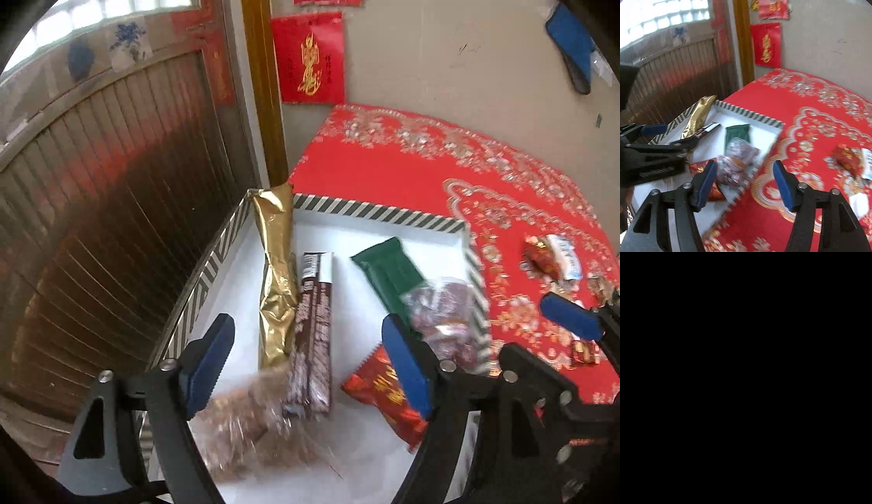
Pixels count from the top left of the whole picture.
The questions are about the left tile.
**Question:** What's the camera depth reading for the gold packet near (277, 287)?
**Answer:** roughly 16.2 cm

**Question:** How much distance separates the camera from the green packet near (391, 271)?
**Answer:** roughly 19.3 cm

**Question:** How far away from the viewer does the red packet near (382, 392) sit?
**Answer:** roughly 12.9 cm

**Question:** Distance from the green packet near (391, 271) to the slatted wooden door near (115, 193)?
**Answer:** roughly 35.2 cm

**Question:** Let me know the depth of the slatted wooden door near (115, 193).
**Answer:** roughly 24.1 cm

